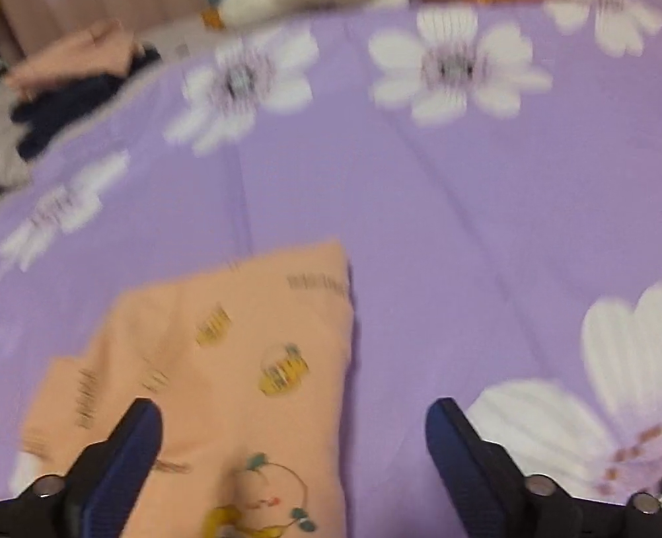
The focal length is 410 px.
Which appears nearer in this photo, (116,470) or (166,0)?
(116,470)

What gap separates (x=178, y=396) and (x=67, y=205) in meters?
0.46

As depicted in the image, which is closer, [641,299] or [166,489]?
[166,489]

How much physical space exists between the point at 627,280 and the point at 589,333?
5.2 centimetres

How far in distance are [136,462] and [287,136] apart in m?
0.40

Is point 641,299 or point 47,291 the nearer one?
point 641,299

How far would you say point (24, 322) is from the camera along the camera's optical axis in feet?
1.06

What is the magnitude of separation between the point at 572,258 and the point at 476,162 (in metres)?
0.12

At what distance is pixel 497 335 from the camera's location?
20.2 centimetres

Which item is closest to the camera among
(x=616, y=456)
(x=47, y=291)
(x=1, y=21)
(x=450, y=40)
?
(x=616, y=456)

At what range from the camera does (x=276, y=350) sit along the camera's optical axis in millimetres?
192

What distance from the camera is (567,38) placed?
0.43 metres

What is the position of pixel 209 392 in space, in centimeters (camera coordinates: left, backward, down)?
(5.9, -18.8, 6.1)

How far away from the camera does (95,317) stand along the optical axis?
29.8 centimetres

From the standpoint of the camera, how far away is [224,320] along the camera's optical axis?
0.726ft

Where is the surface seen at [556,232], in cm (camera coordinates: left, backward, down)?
(-15.0, -24.1, -2.6)

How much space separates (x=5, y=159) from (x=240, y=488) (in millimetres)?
907

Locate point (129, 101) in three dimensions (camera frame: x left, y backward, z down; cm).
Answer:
(34.2, -60.3, -29.8)

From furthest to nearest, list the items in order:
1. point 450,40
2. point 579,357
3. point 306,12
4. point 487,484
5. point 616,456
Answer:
1. point 306,12
2. point 450,40
3. point 579,357
4. point 616,456
5. point 487,484

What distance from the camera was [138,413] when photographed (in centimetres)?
9.1

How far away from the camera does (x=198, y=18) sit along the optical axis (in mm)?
1027

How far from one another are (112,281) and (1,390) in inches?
5.91

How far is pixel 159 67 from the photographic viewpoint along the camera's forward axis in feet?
2.06
